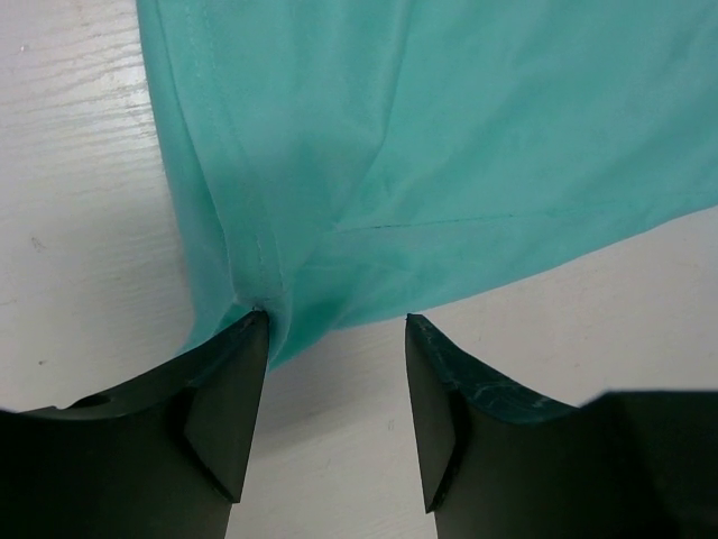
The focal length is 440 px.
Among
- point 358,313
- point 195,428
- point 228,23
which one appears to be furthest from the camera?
point 358,313

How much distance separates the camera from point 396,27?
183 millimetres

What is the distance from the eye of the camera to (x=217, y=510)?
0.096 m

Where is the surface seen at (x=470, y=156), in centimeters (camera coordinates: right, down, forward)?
(5.9, -5.7, 21.4)

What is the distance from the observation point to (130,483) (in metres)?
0.062

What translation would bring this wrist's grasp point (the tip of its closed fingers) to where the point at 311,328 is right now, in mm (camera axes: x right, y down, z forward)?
(-14, 10, 65)

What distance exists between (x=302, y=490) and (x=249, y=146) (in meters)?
0.182

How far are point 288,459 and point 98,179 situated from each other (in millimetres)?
164

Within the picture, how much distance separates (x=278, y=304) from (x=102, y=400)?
120 mm

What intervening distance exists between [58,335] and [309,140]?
135 millimetres

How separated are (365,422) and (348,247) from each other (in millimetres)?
100

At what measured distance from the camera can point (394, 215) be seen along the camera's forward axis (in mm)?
210

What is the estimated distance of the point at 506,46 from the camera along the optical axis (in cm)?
20.5

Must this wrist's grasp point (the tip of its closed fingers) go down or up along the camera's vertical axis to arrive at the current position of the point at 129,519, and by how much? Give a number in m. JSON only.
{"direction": "down", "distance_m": 0.020}

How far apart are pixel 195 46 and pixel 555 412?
0.173 metres

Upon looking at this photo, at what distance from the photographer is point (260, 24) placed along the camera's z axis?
0.171 metres

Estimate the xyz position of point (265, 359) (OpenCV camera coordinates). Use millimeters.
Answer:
(-28, 28, 143)

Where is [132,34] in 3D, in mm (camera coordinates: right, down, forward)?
(-82, -91, 165)

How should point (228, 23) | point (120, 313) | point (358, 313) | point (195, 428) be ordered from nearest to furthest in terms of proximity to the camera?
1. point (195, 428)
2. point (228, 23)
3. point (120, 313)
4. point (358, 313)

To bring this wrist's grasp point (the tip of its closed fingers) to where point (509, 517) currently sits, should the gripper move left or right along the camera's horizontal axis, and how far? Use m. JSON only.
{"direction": "right", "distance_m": 0.026}

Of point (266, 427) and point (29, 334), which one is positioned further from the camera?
point (266, 427)

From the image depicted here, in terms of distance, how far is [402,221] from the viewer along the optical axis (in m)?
0.211

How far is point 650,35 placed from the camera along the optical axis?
8.85 inches

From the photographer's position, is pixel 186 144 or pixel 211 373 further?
pixel 186 144

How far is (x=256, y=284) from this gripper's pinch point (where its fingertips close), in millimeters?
53

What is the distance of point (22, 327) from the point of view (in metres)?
0.181

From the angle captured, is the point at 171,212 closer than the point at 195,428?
No
